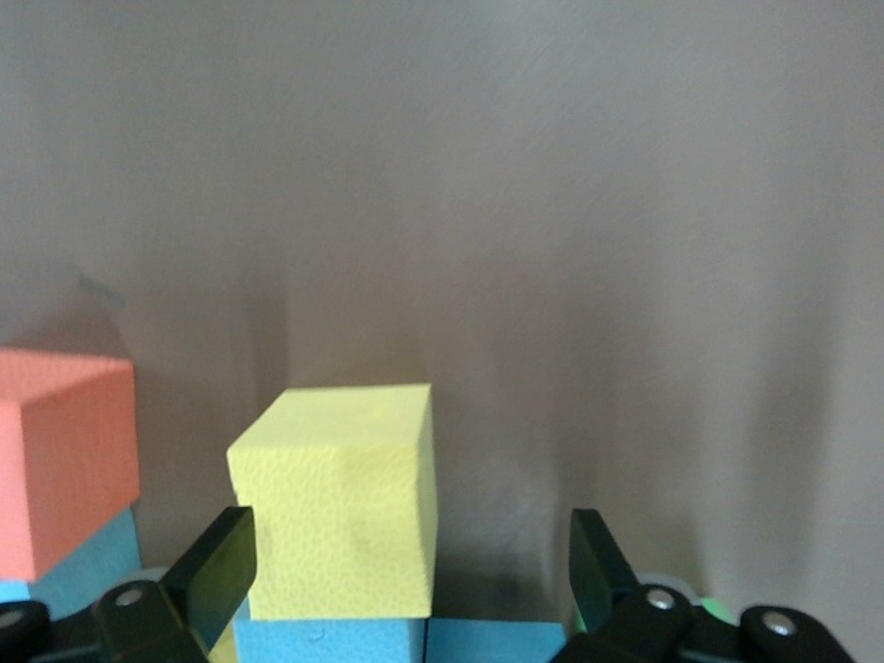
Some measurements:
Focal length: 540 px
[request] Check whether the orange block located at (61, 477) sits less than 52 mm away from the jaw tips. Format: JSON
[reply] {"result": false}
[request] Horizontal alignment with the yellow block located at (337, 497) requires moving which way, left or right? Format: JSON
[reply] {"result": "left"}
